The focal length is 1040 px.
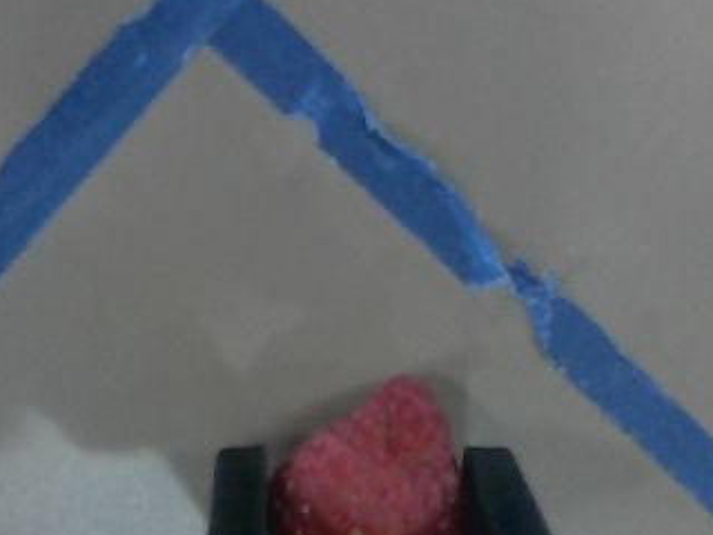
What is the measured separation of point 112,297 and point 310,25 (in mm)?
47

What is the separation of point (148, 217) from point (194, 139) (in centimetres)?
1.3

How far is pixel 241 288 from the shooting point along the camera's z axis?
0.493 feet

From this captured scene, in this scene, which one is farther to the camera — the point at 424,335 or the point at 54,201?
the point at 424,335

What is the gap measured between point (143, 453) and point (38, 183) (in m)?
0.043

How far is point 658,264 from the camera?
0.172 meters

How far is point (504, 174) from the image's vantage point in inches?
6.26

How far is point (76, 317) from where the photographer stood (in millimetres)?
144

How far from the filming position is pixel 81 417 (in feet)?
0.485

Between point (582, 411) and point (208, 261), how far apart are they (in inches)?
2.69

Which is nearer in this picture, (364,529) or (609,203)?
(364,529)

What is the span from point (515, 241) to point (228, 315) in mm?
46

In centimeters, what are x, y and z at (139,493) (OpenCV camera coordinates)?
(-3.2, 3.4, 15.3)

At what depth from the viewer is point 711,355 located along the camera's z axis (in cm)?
17.9

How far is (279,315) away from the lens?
0.503 feet

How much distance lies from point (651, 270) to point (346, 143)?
5.7 cm

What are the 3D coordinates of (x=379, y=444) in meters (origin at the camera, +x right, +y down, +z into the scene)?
(0.003, 0.026, 0.152)

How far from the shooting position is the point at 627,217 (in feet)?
0.550

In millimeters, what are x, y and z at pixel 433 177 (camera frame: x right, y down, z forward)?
(11, -13, 155)

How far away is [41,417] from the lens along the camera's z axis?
14.6cm

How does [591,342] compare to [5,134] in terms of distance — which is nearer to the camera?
[5,134]
